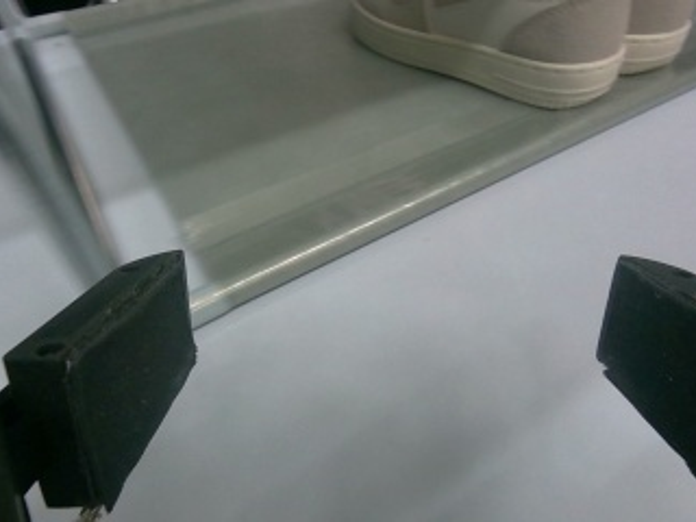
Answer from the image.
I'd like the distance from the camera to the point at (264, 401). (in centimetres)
It's about 13.8 centimetres away.
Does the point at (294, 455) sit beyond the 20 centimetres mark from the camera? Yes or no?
No.
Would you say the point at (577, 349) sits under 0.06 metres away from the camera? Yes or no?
No.
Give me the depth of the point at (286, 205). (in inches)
It's about 7.5 inches away.
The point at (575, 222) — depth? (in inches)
About 7.2 inches.
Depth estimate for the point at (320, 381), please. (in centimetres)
The point at (320, 381) sits about 14.1 centimetres away.
